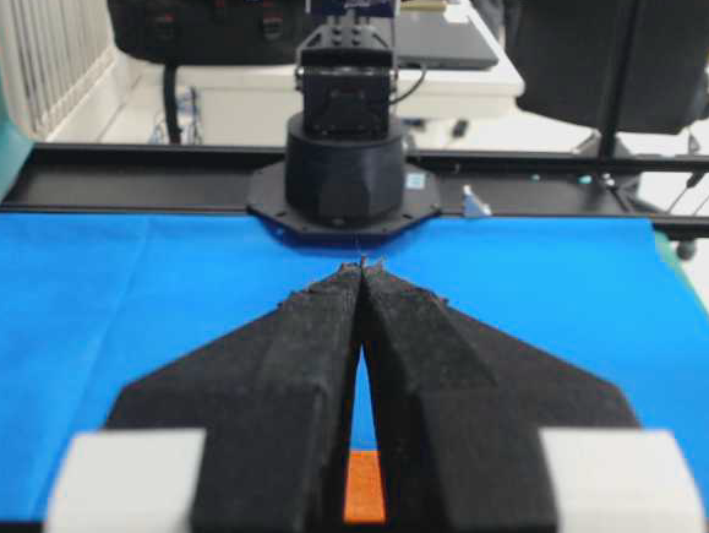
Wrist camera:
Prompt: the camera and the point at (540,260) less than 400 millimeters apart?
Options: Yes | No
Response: No

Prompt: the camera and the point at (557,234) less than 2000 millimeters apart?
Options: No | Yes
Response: Yes

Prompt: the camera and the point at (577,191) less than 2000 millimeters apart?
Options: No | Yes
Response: Yes

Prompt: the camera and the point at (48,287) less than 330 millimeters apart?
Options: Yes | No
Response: No

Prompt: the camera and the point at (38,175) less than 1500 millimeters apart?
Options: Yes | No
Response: Yes

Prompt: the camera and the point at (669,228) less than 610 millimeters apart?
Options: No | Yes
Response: No

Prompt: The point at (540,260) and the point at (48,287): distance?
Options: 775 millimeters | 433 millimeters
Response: 433 millimeters

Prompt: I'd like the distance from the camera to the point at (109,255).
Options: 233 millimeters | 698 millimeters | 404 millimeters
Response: 698 millimeters

